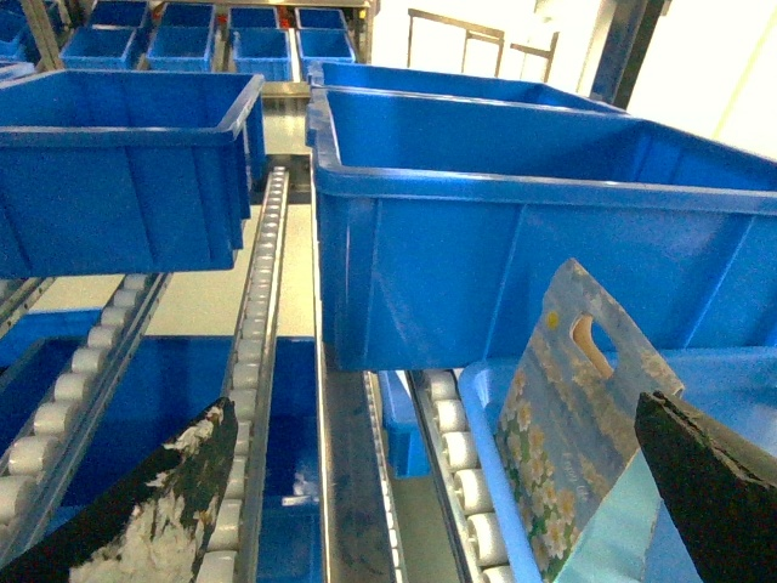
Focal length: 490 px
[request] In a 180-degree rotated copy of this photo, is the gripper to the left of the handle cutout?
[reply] No.
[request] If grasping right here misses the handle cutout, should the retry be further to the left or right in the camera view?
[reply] Right.
